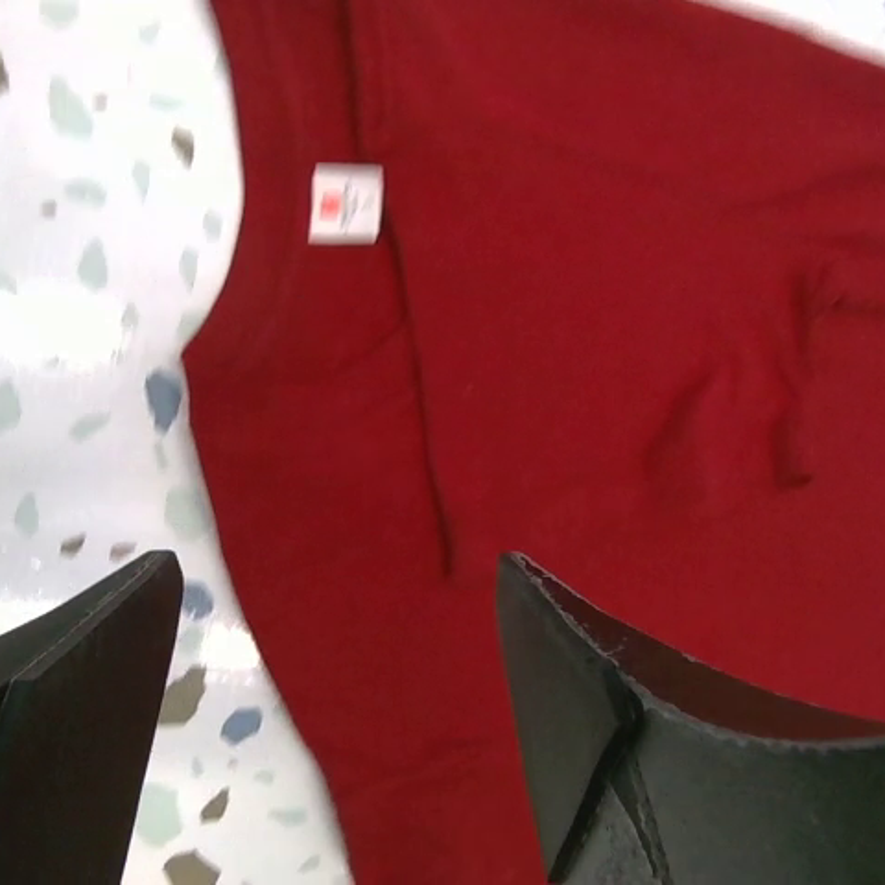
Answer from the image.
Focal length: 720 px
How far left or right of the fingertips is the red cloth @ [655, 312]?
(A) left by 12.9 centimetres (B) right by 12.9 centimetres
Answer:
B
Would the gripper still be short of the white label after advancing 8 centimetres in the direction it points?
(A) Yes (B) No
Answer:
A
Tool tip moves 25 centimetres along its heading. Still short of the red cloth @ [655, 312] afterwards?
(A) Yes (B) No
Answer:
B
